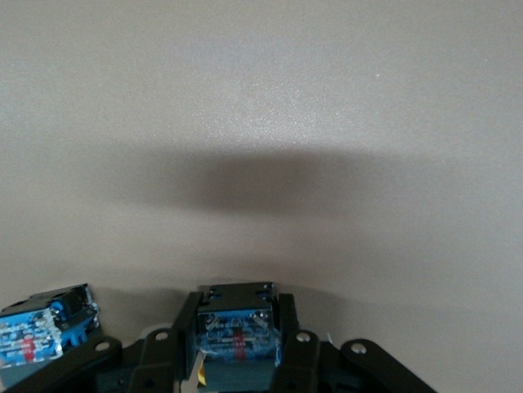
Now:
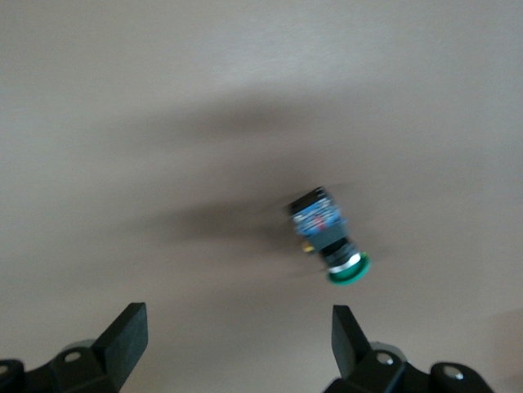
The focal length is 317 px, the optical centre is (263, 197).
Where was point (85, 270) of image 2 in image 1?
out of view
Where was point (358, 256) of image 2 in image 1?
out of view
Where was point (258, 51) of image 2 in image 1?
[32, 52]
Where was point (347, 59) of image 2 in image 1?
[160, 109]
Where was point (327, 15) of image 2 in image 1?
[143, 36]
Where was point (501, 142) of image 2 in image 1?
[371, 313]
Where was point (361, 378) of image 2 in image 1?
on the gripper
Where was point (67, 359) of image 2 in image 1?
on the gripper
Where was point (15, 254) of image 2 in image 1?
out of view
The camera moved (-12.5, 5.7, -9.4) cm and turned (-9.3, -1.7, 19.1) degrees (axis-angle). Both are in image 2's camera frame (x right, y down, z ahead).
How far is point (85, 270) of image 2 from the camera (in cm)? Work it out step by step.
In image 1: out of view, so can't triangulate
Depth: about 30.0 cm
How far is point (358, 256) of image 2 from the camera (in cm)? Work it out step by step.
In image 1: out of view, so can't triangulate
Depth: about 26.3 cm
